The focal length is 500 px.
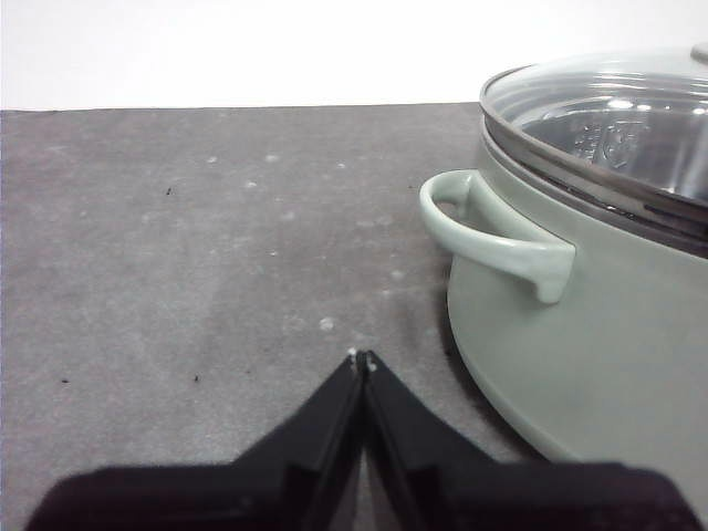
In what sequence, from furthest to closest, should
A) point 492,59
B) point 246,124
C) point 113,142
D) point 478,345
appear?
point 492,59 → point 246,124 → point 113,142 → point 478,345

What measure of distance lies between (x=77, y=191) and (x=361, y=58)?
40.7cm

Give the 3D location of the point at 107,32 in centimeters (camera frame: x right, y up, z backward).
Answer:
(-32.8, 30.2, -65.1)

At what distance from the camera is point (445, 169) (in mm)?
531

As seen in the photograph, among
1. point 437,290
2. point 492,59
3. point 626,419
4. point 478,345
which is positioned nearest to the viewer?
point 626,419

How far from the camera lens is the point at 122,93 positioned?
2.276 feet

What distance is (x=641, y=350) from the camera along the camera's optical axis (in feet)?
0.54

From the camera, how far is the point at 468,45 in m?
0.70

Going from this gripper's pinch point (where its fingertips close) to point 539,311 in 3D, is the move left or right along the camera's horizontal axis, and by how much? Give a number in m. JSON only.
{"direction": "right", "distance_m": 0.068}

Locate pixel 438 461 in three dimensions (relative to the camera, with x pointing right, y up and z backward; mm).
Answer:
(12, -31, -78)

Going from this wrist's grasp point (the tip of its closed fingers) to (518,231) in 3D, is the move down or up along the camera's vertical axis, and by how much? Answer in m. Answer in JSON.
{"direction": "up", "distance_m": 0.040}

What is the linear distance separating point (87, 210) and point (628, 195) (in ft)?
1.46

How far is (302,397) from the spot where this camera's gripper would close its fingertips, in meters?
0.15

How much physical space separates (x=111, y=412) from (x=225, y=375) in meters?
0.06

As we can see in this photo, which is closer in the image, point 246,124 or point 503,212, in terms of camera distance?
point 503,212

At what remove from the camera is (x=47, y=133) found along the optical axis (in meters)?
0.62

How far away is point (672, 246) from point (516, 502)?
0.13m

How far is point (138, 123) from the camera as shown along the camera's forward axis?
654mm

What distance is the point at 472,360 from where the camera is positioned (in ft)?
0.82

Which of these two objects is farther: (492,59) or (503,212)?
(492,59)

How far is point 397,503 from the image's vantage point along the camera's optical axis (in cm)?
8.1

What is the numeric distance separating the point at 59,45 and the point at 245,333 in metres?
0.57

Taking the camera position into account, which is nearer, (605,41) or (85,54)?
(85,54)

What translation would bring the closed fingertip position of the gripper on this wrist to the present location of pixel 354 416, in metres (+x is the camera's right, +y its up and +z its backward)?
(-0.002, -0.005, 0.026)

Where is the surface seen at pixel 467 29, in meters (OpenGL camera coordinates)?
(0.143, 0.324, -0.689)

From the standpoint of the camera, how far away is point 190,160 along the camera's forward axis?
0.55 m

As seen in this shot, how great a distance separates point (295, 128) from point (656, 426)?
552 mm
